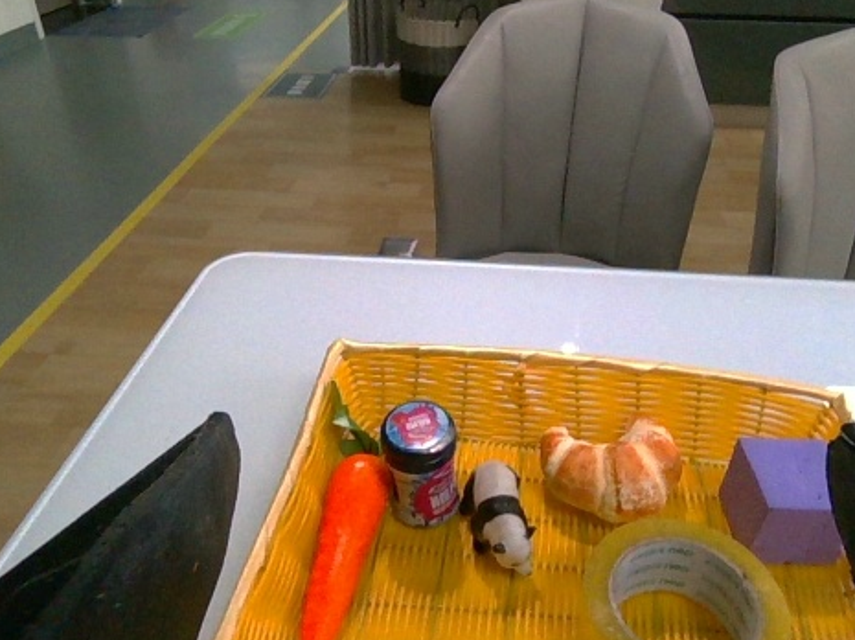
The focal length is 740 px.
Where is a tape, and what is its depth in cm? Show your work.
Location: (699, 563)
Endpoints: (580, 619), (789, 619)
Size in the image = 789 - 580 = 209 px
Real size ~ 11.0 cm
Distance = focal length * real size / size in the image = 740 * 11.0 / 209 = 38.9 cm
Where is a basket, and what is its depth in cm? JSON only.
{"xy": [453, 637], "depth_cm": 42.5}
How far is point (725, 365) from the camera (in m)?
0.667
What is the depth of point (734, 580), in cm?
41.3
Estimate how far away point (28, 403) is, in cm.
165.6
